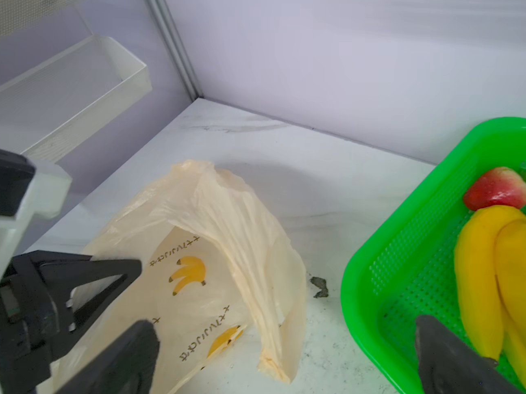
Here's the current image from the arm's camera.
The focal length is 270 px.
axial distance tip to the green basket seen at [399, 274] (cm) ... 20.3
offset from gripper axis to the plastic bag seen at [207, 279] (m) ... left 0.097, down 0.195
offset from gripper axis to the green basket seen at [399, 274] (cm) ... right 15.7, down 18.5
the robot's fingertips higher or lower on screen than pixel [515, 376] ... higher
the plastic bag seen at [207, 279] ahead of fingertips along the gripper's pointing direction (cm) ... 20.7
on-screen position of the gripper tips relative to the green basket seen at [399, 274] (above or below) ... below
